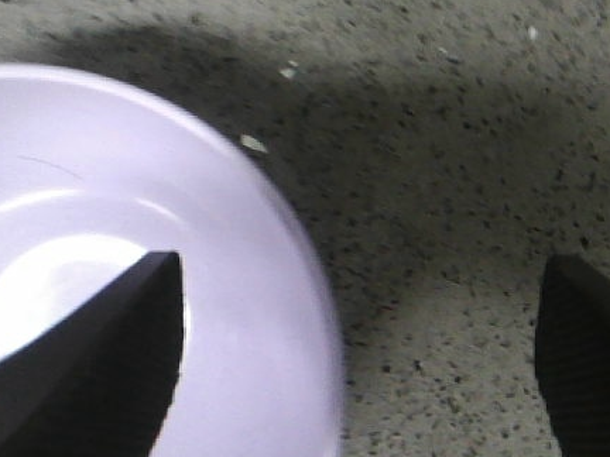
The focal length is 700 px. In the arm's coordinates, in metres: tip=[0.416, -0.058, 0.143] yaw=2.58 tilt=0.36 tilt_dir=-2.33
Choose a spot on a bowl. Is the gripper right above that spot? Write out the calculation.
Bowl: at (58, 174)
Spot straight below the gripper: (340, 229)
Offset right in the picture ~ -0.073 m
Offset up in the picture ~ 0.017 m
Picture right, in the arm's axes = (cos(yaw), sin(yaw)) = (cos(2.58), sin(2.58)) = (-0.846, 0.533)
Picture up, in the arm's axes = (-sin(yaw), cos(yaw)) = (-0.533, -0.846)
Move = offset right * picture right + offset up * picture up = -0.073 * (-0.846, 0.533) + 0.017 * (-0.533, -0.846) = (0.053, -0.053) m
New position = tip + move = (0.416, -0.058) + (0.053, -0.053) = (0.469, -0.111) m
Length of the move = sqrt(0.053**2 + (-0.053)**2) = 0.075 m
Lined up (within 0.02 m)? 0.075 >= 0.02, so no
